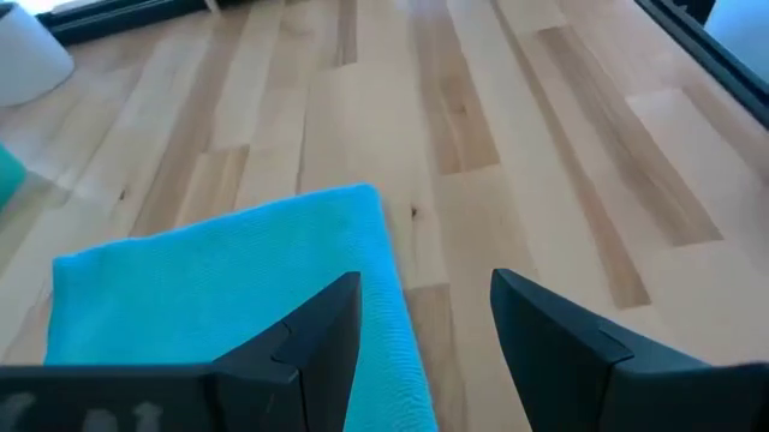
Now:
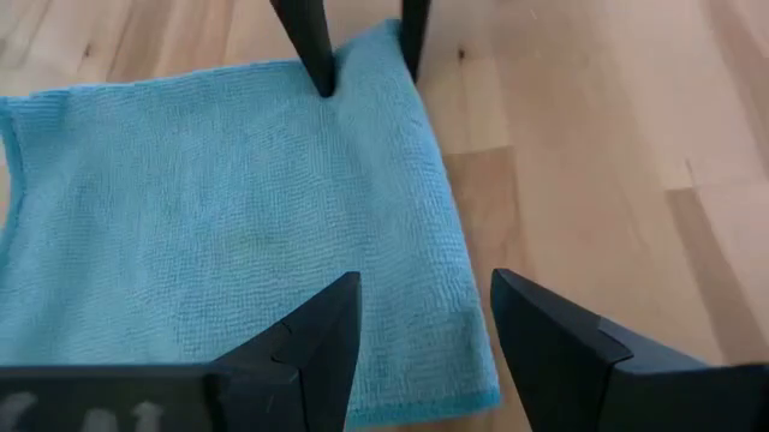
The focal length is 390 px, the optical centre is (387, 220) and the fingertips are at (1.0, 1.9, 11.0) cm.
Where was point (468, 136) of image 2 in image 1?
[416, 274]
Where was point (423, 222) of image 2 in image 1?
[387, 335]
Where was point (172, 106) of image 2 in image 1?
[189, 248]
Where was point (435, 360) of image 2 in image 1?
out of view
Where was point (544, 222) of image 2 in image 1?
[472, 343]
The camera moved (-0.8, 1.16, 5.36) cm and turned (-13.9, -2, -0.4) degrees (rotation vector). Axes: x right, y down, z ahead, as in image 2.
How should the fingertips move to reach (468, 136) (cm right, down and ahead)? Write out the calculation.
Same point in image 1: (416, 274)
Lens distortion: small
Without the rotation = (416, 274) rotated by (13.9, 2, 0.4) degrees = (430, 179)
Parallax in y = 179 - 136 = 43 px
Pixels from centre = 179 - 220 = -41 px
Depth = (focal length * move down - pixels from centre * move ahead) / parallax = (390 * 1.16 - (-41) * 5.36) / 43 = (452.4 - (-219.76)) / 43 = 672.16 / 43 = 15.6 cm
Right of the camera = (x - centre x) * depth / focal length = (468 - 387) * 15.6 / 390 = 3.2 cm
Down from the camera = (y - centre y) * depth / focal length = (136 - 220) * 15.6 / 390 = -3.4 cm
Offset = (right, down, depth) - fingertips = (3.2, -3.4, 15.6) - (1.0, 1.9, 11.0) = (2.2, -5.3, 4.6) cm
Between the fingers? no
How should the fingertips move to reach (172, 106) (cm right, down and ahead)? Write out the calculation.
Same point in image 1: (189, 248)
Lens distortion: small
Without the rotation = (189, 248) rotated by (13.9, 2, 0.4) degrees = (204, 152)
Parallax in y = 152 - 106 = 46 px
Pixels from centre = 152 - 220 = -68 px
Depth = (focal length * move down - pixels from centre * move ahead) / parallax = (390 * 1.16 - (-68) * 5.36) / 46 = (452.4 - (-364.48)) / 46 = 816.88 / 46 = 17.8 cm
Right of the camera = (x - centre x) * depth / focal length = (172 - 387) * 17.8 / 390 = -9.8 cm
Down from the camera = (y - centre y) * depth / focal length = (106 - 220) * 17.8 / 390 = -5.2 cm
Offset = (right, down, depth) - fingertips = (-9.8, -5.2, 17.8) - (1.0, 1.9, 11.0) = (-10.8, -7.1, 6.8) cm
Between the fingers? no
